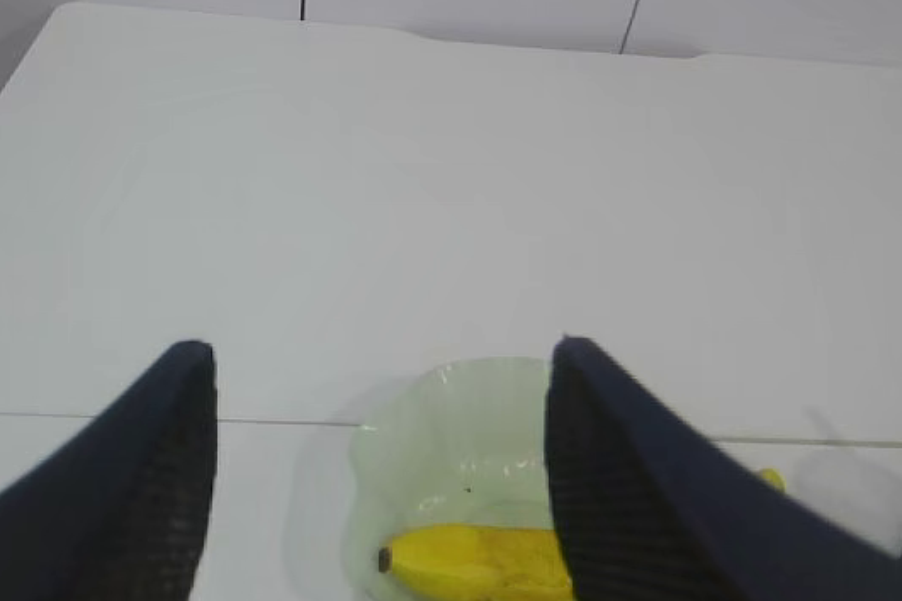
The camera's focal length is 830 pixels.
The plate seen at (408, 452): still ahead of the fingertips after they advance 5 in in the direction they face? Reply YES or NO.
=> YES
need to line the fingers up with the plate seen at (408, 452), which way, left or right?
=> right
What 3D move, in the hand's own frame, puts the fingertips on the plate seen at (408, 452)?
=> right: 0.8 in / down: 9.3 in / forward: 11.0 in
